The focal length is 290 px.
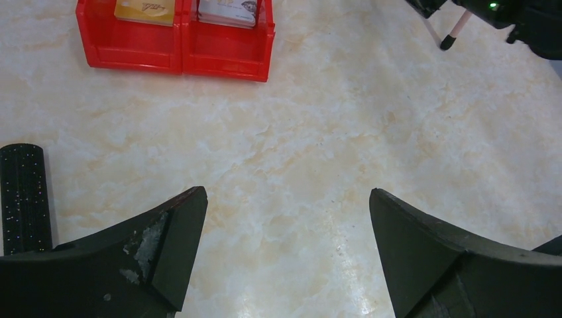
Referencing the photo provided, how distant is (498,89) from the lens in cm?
55.2

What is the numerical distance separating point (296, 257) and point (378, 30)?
438 mm

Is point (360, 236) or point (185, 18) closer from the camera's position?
point (185, 18)

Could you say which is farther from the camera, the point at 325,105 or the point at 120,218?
the point at 325,105

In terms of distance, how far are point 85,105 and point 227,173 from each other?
8.49 inches

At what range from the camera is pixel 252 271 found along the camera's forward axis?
0.364m

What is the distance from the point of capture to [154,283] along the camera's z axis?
0.305ft

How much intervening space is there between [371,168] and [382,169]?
0.018 m

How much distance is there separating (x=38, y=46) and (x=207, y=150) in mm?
282

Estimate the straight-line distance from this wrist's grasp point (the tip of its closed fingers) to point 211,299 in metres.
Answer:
0.263

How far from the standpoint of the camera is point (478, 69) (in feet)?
1.838

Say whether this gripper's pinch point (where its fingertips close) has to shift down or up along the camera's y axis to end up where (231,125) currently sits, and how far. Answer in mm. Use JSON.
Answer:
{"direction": "up", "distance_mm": 68}

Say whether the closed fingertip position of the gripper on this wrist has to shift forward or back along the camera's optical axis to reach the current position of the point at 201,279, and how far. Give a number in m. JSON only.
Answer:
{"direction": "forward", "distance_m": 0.201}

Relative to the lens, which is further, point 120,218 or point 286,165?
point 286,165

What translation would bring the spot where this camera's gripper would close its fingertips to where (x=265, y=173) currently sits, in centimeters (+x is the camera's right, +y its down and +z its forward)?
(-2.9, 0.2, 25.9)

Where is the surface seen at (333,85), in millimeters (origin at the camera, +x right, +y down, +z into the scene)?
(79, -124, 479)

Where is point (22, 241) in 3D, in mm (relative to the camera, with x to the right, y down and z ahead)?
(-273, 86, 295)

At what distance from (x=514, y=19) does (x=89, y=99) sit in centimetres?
53.3

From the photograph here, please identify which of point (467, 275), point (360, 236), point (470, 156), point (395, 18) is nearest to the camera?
point (467, 275)

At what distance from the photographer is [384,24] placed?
548 millimetres

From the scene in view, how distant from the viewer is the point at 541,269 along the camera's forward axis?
48 mm

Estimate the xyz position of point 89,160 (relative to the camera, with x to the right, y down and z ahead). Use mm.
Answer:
(-255, 2, 367)

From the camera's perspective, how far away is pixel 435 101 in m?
0.511

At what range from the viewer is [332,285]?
0.378 m

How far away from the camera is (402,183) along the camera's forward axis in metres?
0.445

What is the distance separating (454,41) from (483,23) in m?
0.134

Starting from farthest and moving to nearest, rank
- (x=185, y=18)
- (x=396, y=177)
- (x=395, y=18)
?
(x=395, y=18)
(x=396, y=177)
(x=185, y=18)
